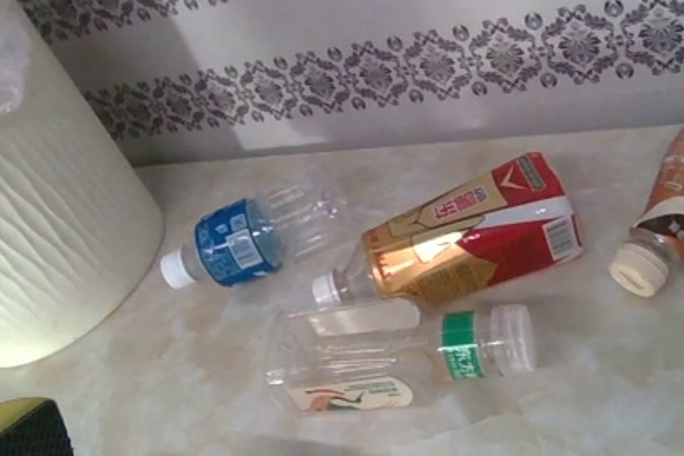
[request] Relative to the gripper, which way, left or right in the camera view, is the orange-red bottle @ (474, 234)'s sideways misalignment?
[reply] right
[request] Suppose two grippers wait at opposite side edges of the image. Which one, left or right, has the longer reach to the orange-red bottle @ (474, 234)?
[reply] left
